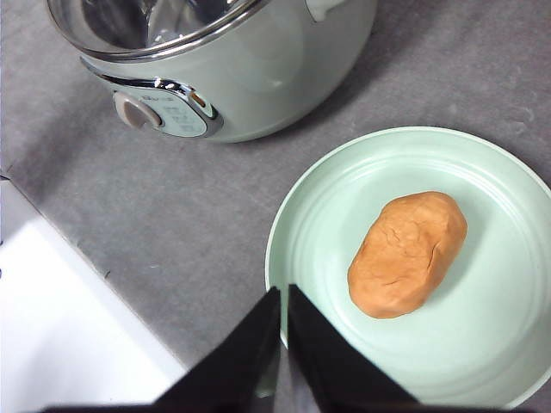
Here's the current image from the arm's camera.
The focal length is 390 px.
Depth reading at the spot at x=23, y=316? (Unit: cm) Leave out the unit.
39.3
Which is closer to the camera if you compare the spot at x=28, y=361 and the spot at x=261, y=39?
spot at x=261, y=39
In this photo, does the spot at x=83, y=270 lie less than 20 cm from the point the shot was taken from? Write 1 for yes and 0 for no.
0
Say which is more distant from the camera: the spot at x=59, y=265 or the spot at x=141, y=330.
spot at x=59, y=265
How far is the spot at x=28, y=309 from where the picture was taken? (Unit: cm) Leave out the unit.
39.3
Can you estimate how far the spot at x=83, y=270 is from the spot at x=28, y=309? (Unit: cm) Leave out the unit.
7.3
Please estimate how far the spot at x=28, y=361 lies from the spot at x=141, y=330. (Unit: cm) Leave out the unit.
13.0
